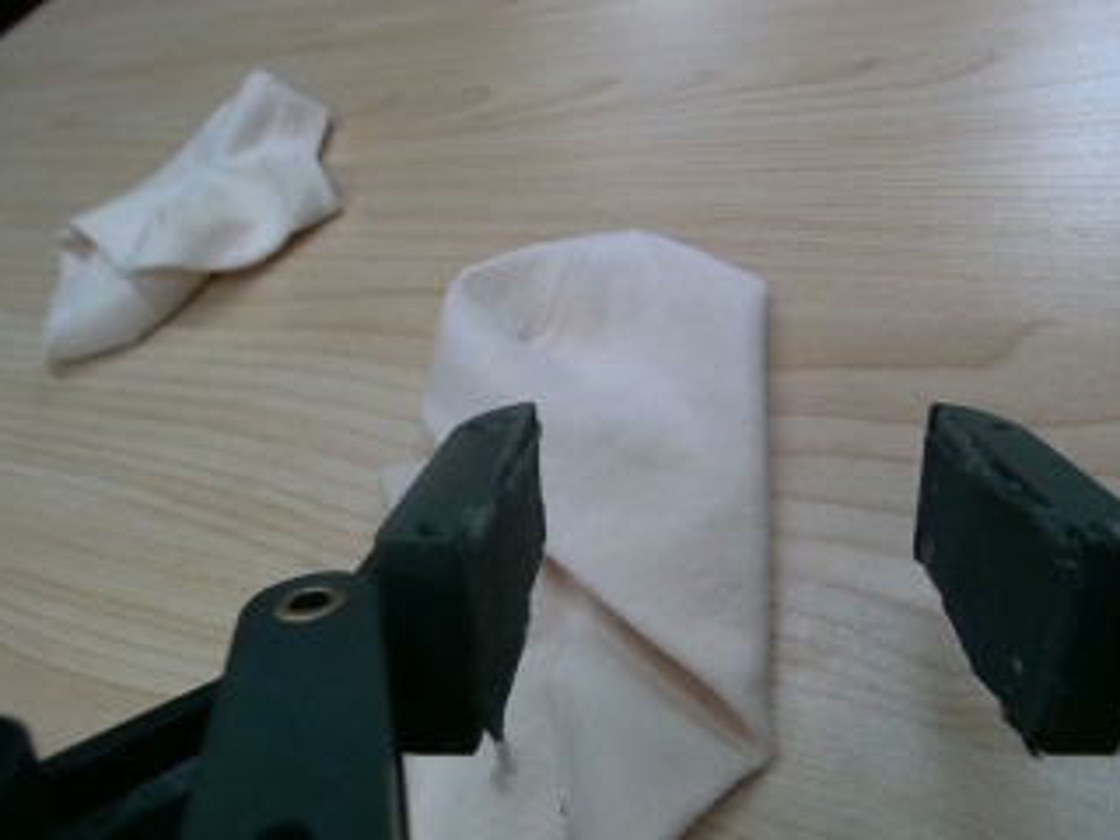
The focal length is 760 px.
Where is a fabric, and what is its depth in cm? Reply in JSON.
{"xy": [236, 194], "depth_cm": 24.9}
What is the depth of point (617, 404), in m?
0.172
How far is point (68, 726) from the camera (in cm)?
16.2
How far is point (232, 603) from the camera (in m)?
0.169
